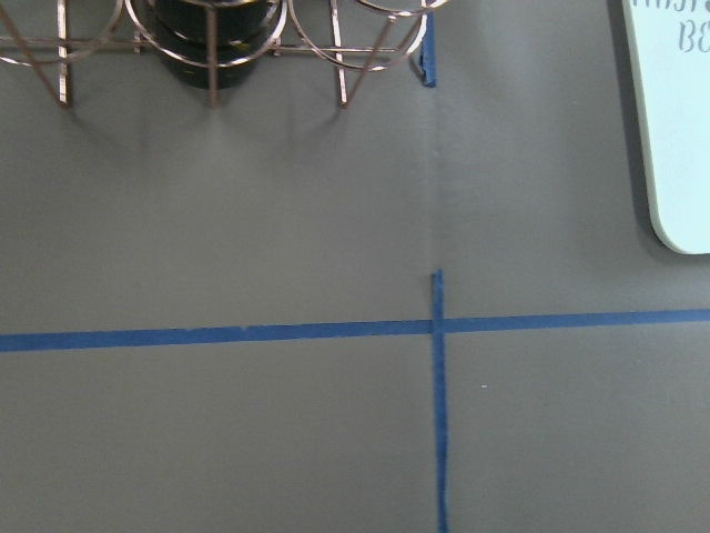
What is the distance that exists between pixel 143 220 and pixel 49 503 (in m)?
0.170

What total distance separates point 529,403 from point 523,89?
241mm

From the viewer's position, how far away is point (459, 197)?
380mm

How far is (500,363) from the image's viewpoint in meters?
0.375

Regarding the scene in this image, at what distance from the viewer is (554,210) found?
401 millimetres

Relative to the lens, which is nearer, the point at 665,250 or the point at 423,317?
the point at 423,317

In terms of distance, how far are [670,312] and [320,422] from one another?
300 millimetres

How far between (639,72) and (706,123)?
0.082 meters

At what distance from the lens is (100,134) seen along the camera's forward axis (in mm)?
319

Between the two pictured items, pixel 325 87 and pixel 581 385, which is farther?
pixel 581 385

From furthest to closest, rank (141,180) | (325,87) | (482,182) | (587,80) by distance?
1. (587,80)
2. (482,182)
3. (325,87)
4. (141,180)

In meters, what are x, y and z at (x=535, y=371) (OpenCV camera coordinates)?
(0.133, 0.075, 0.381)

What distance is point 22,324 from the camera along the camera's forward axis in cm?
29.6

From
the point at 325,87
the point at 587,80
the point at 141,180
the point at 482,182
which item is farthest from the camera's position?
the point at 587,80

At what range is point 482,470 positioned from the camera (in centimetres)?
36.1

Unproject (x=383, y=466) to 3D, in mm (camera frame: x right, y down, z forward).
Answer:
(18, 131, 343)

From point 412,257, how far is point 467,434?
13.0 centimetres

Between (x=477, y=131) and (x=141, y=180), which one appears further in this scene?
(x=477, y=131)

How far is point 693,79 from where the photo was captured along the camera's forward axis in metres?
0.453

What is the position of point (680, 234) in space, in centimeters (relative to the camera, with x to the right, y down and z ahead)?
(27.0, -2.9, 42.8)

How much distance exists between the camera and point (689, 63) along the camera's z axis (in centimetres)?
45.4

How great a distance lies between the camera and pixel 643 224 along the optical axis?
0.422m

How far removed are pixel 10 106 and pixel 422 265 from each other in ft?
0.910
